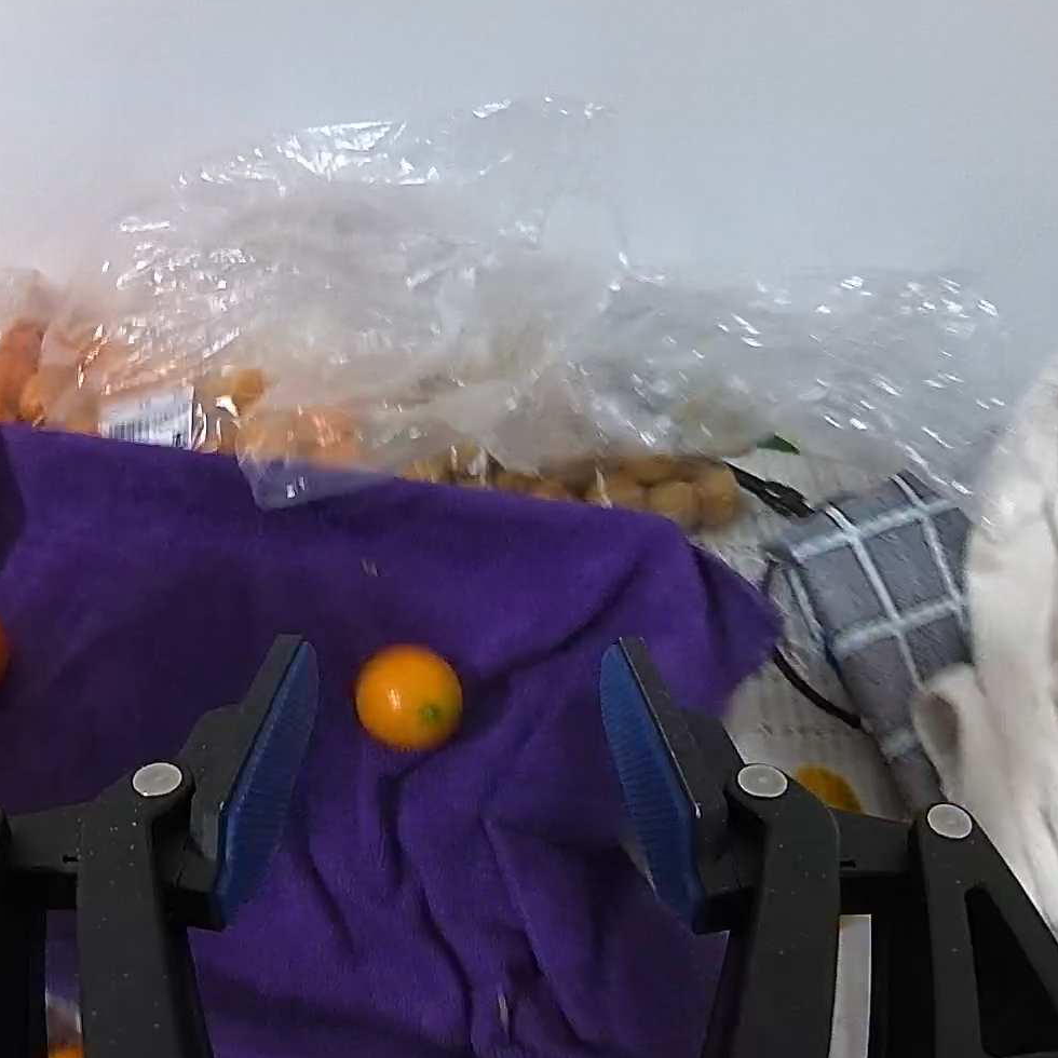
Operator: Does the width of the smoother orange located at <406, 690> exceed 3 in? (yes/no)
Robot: no
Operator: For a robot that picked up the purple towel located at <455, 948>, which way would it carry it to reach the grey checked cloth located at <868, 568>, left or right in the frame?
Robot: right
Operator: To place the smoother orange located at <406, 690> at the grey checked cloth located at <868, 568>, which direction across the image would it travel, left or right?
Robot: right
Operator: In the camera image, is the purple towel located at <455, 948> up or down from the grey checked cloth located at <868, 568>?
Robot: down
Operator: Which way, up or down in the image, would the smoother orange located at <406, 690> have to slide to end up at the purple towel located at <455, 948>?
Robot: down
